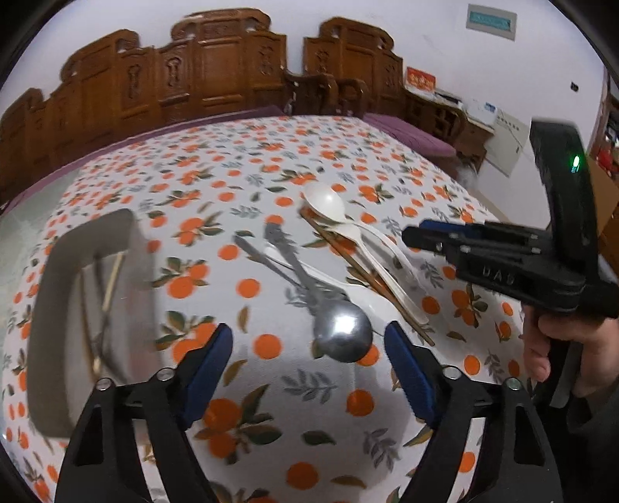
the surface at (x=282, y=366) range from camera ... 16.3 cm
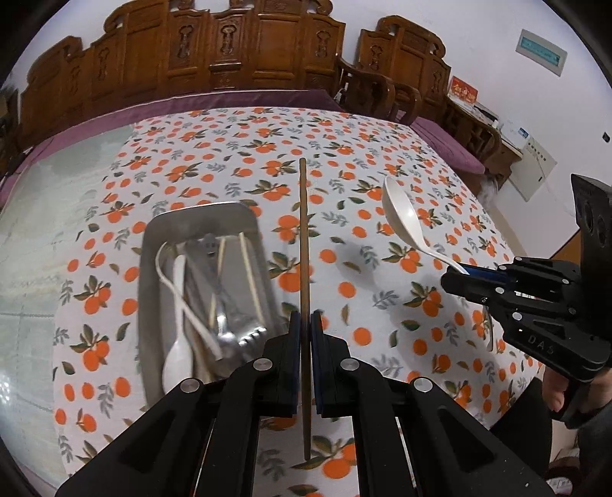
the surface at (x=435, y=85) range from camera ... 105.9 cm
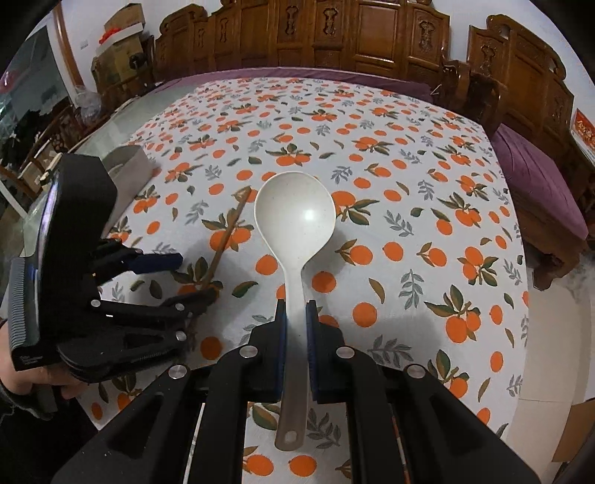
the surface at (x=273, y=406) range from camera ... 14.6 cm
